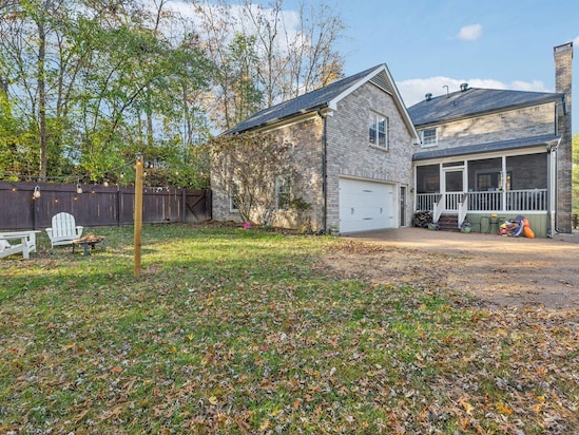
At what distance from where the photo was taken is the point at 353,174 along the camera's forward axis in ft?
40.1

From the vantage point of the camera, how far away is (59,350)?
2947 mm

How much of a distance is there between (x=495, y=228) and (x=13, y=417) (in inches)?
613

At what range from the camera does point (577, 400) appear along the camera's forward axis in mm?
2406

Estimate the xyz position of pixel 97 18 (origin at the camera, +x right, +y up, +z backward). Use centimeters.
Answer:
(-880, 910, -1359)

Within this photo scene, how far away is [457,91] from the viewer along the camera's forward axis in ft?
67.5

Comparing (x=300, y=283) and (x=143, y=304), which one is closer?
(x=143, y=304)

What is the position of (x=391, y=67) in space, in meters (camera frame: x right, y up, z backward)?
(4.64, 6.86, -14.17)

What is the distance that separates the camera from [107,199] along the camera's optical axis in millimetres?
13420

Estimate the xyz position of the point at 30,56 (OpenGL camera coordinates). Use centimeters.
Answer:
(-1055, 653, -1195)

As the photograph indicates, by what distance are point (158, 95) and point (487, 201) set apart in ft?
52.6

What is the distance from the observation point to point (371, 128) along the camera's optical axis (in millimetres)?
13528

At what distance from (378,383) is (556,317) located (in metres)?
2.90

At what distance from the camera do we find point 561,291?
494 centimetres

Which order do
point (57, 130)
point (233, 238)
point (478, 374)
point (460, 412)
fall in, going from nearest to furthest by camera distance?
point (460, 412) < point (478, 374) < point (233, 238) < point (57, 130)

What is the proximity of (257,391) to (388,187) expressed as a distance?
1350 centimetres

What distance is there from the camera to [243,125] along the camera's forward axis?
49.9 ft

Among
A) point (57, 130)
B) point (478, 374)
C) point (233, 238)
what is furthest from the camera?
point (57, 130)

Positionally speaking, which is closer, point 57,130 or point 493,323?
point 493,323

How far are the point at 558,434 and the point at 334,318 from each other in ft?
6.87

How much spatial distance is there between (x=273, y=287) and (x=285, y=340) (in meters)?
1.72

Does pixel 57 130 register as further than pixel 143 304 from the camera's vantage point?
Yes

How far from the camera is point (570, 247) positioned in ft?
31.2
